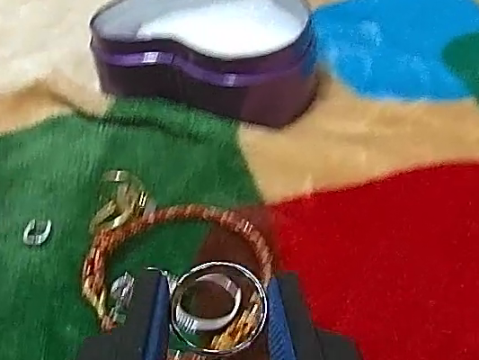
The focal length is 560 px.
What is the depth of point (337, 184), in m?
0.19
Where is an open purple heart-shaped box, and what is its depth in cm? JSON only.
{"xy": [208, 60], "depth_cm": 20.9}
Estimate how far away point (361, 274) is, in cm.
16.2
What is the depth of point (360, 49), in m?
0.25
